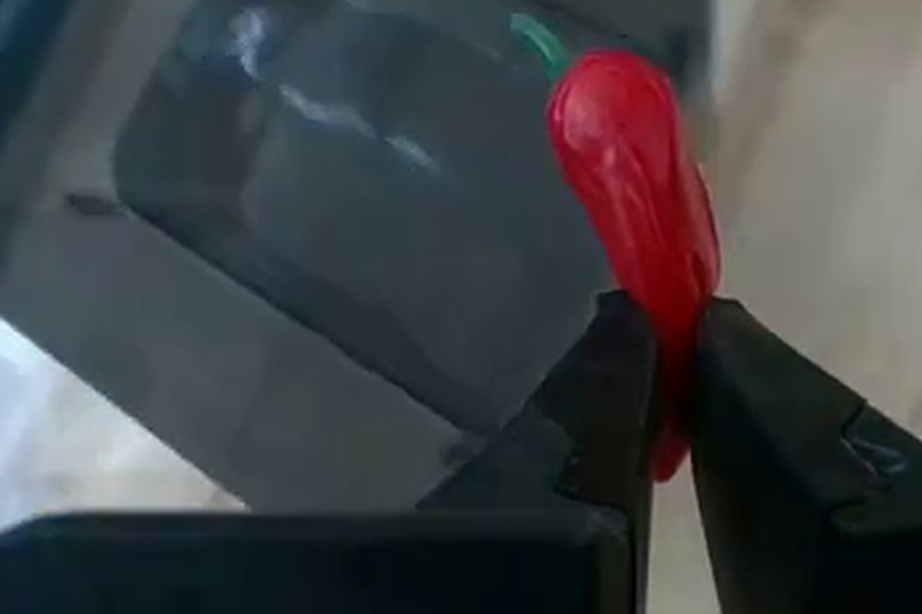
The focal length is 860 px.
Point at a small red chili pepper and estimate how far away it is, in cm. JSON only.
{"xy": [633, 200], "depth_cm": 10.1}
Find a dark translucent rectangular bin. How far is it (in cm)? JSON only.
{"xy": [309, 174], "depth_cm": 26.6}
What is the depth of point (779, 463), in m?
0.066
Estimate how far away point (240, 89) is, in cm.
27.6
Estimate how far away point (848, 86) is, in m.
0.230
